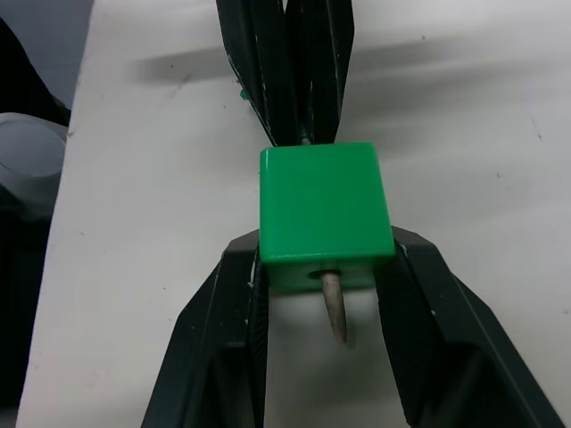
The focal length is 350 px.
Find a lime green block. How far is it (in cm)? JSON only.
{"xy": [324, 214], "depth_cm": 7.6}
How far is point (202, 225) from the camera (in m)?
0.113
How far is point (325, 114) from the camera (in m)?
0.091
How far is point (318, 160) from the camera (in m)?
0.082
